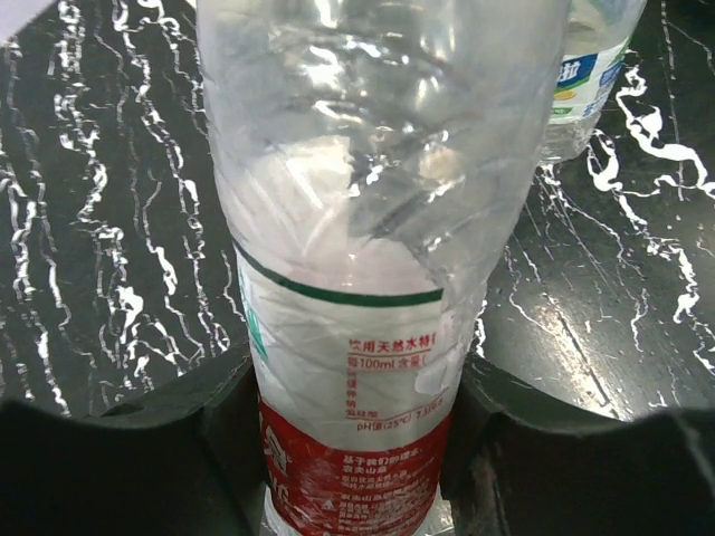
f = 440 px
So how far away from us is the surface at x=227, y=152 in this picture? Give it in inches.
2.8 inches.
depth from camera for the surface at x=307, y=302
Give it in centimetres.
7.0 centimetres.
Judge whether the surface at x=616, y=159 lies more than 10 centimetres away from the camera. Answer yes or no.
Yes.
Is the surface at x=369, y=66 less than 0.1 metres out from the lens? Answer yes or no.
Yes.
